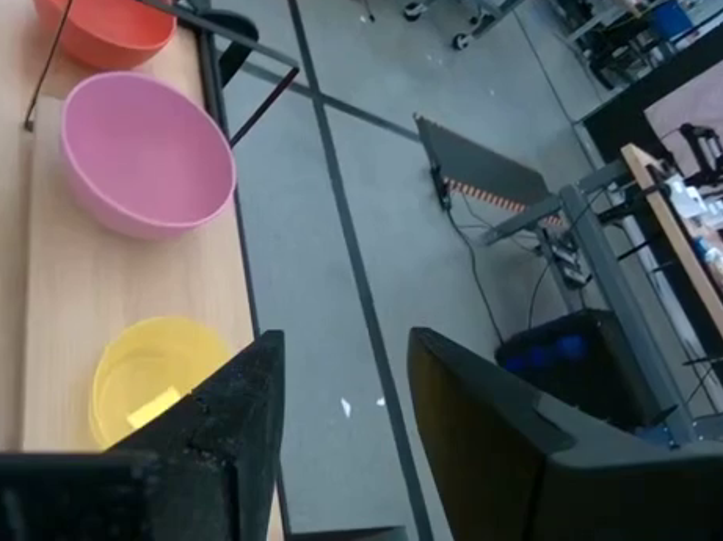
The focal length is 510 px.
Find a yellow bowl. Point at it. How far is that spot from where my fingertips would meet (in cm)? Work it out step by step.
Where the fingertips would meet: pixel (344, 348), depth ≈ 10.9 cm
Yellow bowl: pixel (170, 352), depth ≈ 40.4 cm
Ahead = object depth - fingertip depth = 40.4 - 10.9 = 29.5 cm
Right of the fingertips ≈ -11.1 cm
Down from the fingertips ≈ 5.3 cm
Distance = √(ahead² + right² + down²) = √(29.5² + (-11.1)² + 5.3²) = 32.0 cm
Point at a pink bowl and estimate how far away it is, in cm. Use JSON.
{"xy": [152, 177], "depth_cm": 46.9}
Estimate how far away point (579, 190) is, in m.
2.370
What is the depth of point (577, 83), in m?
5.448
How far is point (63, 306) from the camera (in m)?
0.384
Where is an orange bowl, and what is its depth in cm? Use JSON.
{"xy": [107, 14], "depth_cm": 58.1}
